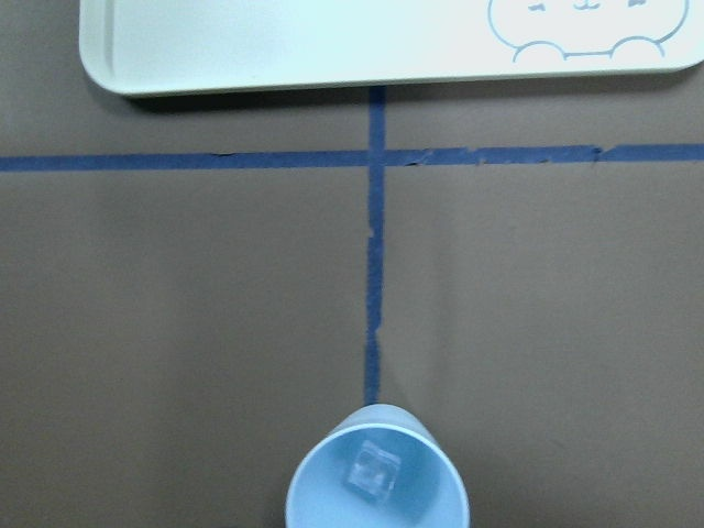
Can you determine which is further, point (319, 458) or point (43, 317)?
point (43, 317)

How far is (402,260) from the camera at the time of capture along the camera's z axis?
0.983 ft

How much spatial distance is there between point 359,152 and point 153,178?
129 mm

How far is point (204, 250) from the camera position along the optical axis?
0.31 meters

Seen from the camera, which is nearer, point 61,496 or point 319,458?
point 319,458

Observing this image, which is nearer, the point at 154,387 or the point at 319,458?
the point at 319,458

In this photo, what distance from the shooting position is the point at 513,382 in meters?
0.29

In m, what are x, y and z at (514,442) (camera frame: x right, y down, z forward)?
(0.092, 0.103, 0.290)

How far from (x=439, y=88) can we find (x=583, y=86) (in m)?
0.08

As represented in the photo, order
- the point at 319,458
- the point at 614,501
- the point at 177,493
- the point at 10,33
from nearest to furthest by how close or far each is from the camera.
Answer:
the point at 319,458 < the point at 614,501 < the point at 177,493 < the point at 10,33

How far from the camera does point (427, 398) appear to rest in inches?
11.62

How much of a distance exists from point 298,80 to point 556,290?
19.3 cm

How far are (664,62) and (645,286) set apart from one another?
128 mm

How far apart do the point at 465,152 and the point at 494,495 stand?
7.80 inches

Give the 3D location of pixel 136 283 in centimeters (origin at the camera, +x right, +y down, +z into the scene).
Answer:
(-13.4, 1.3, 31.5)

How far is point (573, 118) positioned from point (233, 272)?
21.9 centimetres

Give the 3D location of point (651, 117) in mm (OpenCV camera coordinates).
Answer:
(170, -83, 290)

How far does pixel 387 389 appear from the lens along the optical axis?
0.30 metres

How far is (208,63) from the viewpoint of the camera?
0.31 metres

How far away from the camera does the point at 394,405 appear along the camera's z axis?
297 millimetres

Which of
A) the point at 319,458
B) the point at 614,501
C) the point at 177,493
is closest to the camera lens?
the point at 319,458

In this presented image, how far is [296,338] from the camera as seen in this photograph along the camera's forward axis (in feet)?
1.00

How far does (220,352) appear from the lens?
0.31 meters
